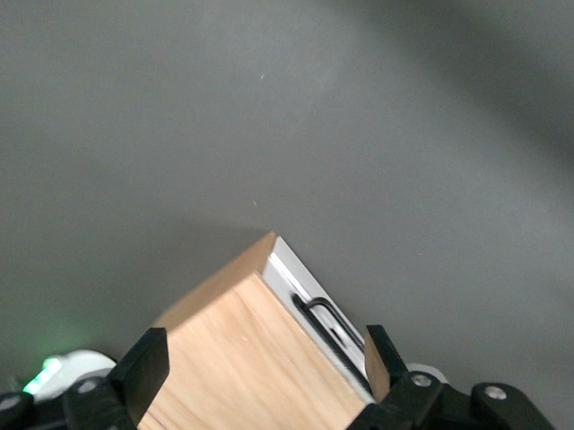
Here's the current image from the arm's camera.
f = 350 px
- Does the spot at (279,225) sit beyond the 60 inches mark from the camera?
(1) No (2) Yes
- (1)
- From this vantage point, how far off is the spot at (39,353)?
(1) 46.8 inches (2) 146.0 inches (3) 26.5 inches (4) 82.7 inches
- (3)
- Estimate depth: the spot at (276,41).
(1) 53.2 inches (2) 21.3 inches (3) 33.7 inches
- (2)
